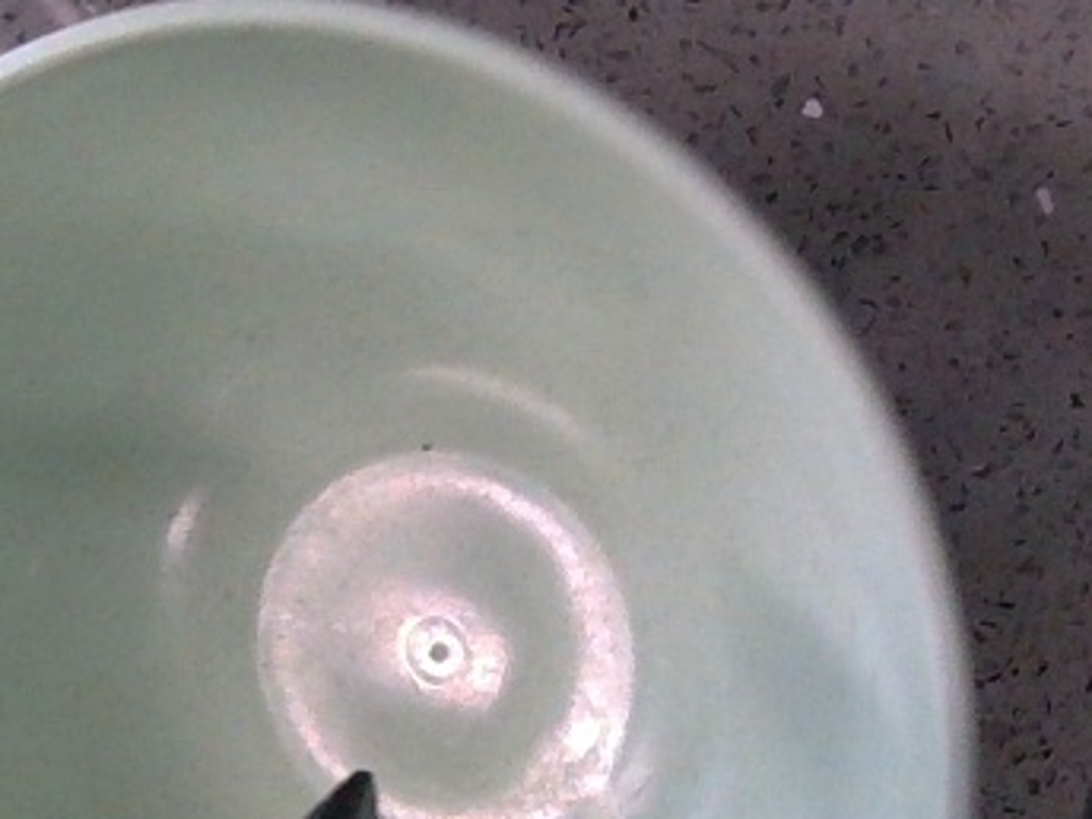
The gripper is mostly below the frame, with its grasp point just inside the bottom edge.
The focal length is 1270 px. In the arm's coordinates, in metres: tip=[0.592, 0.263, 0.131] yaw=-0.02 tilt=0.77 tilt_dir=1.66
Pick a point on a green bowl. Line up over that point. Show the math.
Green bowl: pixel (268, 398)
Where the gripper would land: (711, 817)
Offset right in the image ≈ -0.057 m
Offset up in the image ≈ 0.052 m
Image right, in the arm's axes = (cos(yaw), sin(yaw)) = (cos(-0.02), sin(-0.02)) = (1.000, -0.020)
Image up, in the arm's axes = (-sin(yaw), cos(yaw)) = (0.020, 1.000)
Move = offset right × image right + offset up × image up = -0.057 × (1.000, -0.020) + 0.052 × (0.020, 1.000) = (-0.056, 0.053) m
Target = tip + move = (0.592, 0.263) + (-0.056, 0.053) = (0.536, 0.316) m
Distance to move = √((-0.056)² + 0.053²) = 0.077 m
Lined up before the move (within 0.02 m)? 0.077 ≥ 0.02, so no
